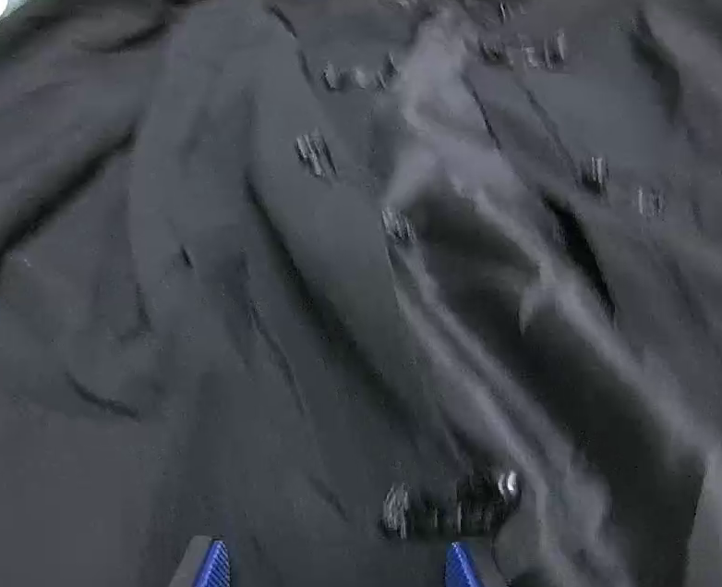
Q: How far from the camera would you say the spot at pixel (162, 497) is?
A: 5.0 inches.
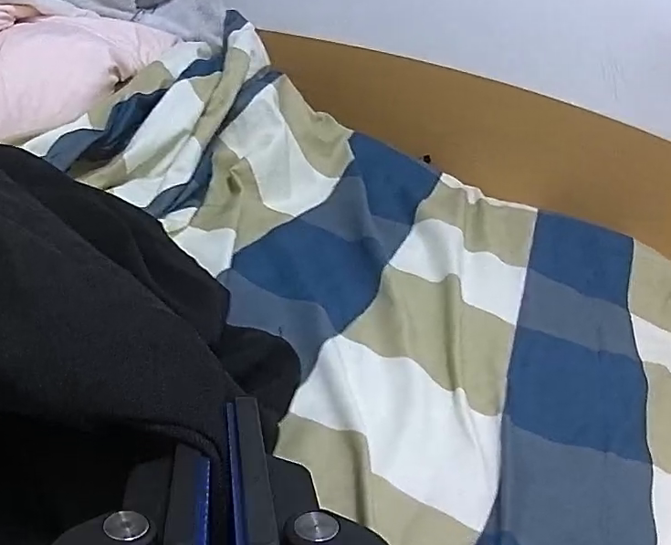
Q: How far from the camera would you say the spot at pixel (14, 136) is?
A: 21.2 inches.
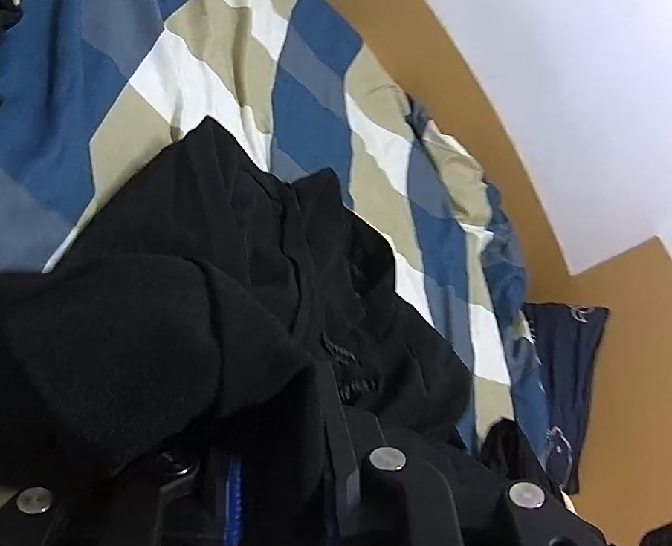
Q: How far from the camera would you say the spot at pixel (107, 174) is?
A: 10.3 inches.
